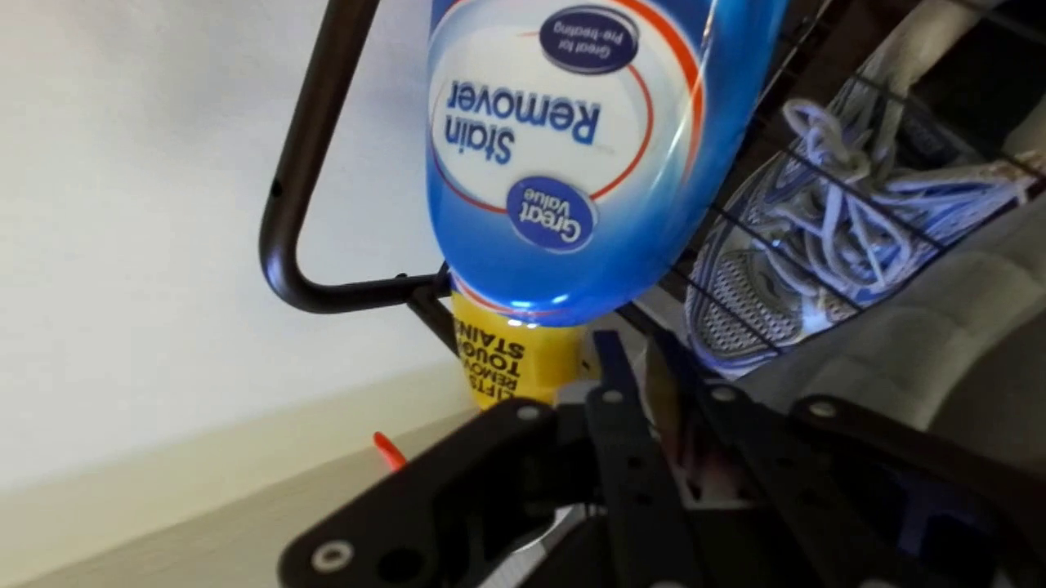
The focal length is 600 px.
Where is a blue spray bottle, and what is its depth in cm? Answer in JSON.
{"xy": [593, 92], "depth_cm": 17.1}
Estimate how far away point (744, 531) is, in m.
0.091
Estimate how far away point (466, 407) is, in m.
1.379
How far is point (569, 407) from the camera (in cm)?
13.2
